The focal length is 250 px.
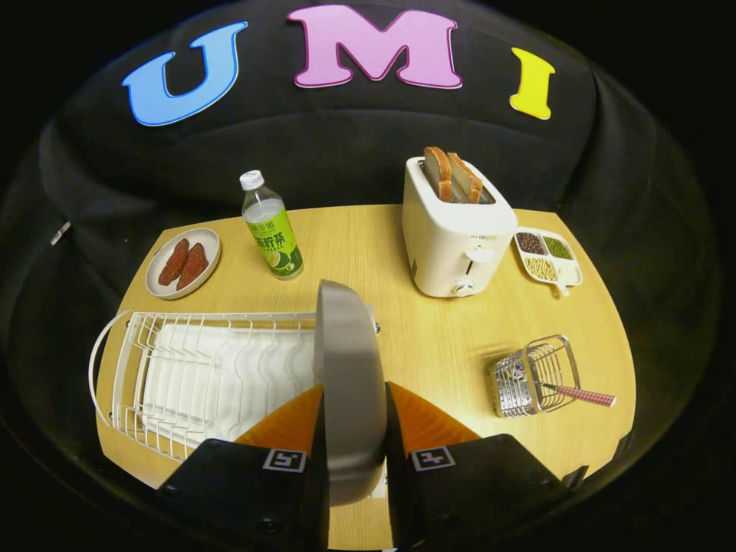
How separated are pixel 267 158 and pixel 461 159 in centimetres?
45.2

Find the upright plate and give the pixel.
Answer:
(346, 360)

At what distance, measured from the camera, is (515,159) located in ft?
1.728

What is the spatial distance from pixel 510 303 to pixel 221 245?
0.584m

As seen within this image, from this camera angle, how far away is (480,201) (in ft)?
0.980

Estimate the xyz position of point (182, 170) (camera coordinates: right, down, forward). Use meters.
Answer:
(-0.436, -0.297, 0.421)

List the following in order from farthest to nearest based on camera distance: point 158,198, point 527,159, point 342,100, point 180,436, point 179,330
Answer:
point 527,159 → point 158,198 → point 342,100 → point 179,330 → point 180,436

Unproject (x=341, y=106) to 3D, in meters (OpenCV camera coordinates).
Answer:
(-0.047, -0.387, 0.384)

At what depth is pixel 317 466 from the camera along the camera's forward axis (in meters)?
0.060

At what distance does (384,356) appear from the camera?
323mm

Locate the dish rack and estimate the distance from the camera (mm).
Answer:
(198, 368), 295 mm

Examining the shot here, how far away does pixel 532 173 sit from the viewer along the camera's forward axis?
0.572 m

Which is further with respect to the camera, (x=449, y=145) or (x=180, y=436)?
(x=449, y=145)

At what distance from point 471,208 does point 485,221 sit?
0.086 ft

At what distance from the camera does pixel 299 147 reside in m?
0.452

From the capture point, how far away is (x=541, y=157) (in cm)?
52.0

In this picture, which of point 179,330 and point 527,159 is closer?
point 179,330

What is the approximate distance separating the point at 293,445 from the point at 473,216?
11.41 inches

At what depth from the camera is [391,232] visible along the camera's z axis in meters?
0.483
